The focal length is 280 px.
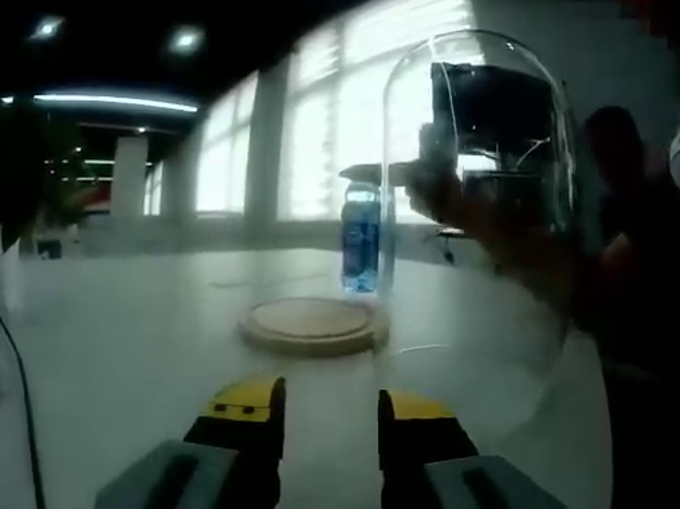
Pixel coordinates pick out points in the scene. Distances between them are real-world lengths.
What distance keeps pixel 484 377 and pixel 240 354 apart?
0.224m

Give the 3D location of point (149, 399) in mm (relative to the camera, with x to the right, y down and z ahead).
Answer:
(-135, 101, 147)

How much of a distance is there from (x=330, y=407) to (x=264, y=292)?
0.358 metres

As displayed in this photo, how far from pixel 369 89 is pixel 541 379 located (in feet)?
6.523

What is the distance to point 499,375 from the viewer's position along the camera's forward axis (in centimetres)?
20.5

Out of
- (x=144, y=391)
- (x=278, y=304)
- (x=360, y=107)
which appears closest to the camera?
(x=144, y=391)

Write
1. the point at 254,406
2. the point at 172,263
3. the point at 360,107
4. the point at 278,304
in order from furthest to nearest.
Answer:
1. the point at 360,107
2. the point at 172,263
3. the point at 278,304
4. the point at 254,406

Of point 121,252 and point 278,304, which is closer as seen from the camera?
point 278,304

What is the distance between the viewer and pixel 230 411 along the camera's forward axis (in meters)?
0.081

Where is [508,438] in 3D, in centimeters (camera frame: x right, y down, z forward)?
(10.4, 11.2, 12.3)

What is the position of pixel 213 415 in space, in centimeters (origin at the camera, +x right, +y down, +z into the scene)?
(-4.3, 5.4, 7.8)

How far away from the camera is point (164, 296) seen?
0.421m

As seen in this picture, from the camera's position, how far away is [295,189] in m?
2.266

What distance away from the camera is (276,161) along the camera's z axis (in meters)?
2.479

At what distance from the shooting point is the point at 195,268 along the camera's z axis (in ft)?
2.390

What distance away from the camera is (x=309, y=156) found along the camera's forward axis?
7.090 feet

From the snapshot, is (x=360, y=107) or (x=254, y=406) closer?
(x=254, y=406)

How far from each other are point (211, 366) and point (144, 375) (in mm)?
62

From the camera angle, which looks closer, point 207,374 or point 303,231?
point 207,374

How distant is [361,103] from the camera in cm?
177.6

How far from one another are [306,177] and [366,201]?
1823mm

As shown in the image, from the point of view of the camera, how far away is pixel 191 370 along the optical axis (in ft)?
0.659

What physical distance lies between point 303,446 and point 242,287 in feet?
1.450
